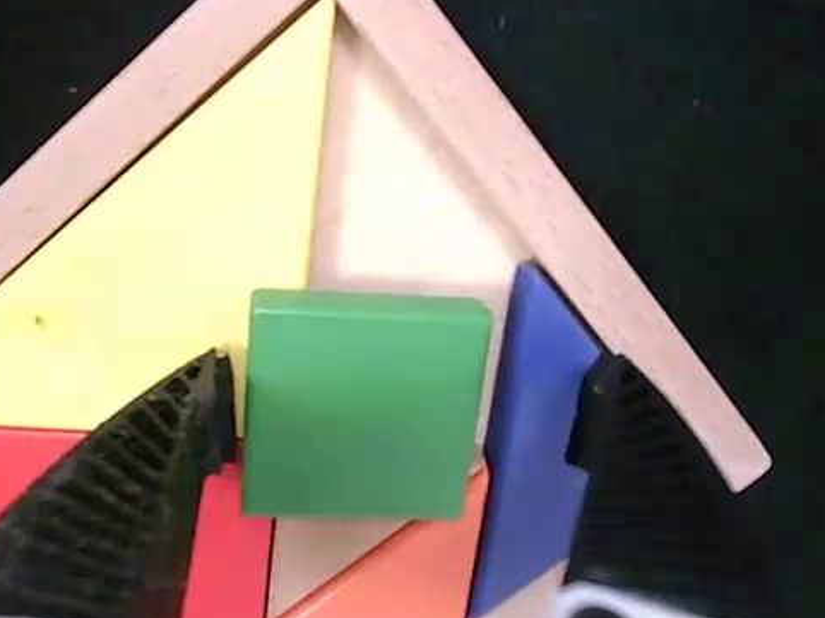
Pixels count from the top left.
Operator: Scanning the image column by column from left to right, which do you reach first, the green square or the yellow triangle?
(A) the green square (B) the yellow triangle
Robot: B
Operator: If the camera pans left, will the yellow triangle drift toward the middle of the frame?
(A) yes (B) no
Robot: A
